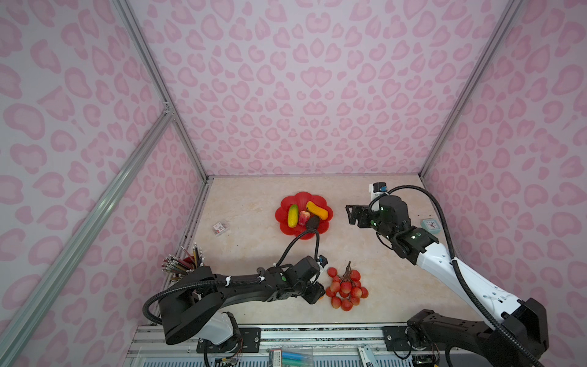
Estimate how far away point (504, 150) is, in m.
0.78
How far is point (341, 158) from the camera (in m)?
1.19
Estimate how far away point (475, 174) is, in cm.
91.8
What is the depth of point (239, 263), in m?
0.93
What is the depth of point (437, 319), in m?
0.61
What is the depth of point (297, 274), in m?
0.65
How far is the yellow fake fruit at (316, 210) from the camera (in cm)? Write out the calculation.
Opposite edges: (306, 204), (327, 217)
True size ≈ 11.5 cm
Apparent size = √((327 - 306)² + (217 - 204)²) = 25 px
Focal length ≈ 230 px
Distance = focal length × true size / apparent size = 230 × 11.5 / 25 = 105.8 cm
